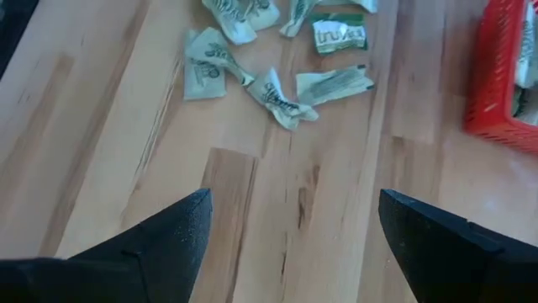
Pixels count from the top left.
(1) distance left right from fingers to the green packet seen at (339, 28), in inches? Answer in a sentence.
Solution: The side-to-side move that centers the gripper on the green packet seen at (339, 28) is 1.8 inches right.
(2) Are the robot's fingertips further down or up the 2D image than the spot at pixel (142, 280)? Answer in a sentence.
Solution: In the 2D image, the robot's fingertips appear further up.
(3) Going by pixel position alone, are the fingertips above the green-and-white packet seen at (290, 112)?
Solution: No.
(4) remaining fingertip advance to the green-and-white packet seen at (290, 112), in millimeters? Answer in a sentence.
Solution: Along the tool axis, the green-and-white packet seen at (290, 112) sits beyond the tool tip by 120 millimeters.
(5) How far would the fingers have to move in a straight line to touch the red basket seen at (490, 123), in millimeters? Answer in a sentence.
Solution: Right now, the red basket seen at (490, 123) is 174 millimeters from the gripper tips.
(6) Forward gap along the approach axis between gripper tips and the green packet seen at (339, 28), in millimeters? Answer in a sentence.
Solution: To be level with the green packet seen at (339, 28), the gripper must still advance 161 millimeters.
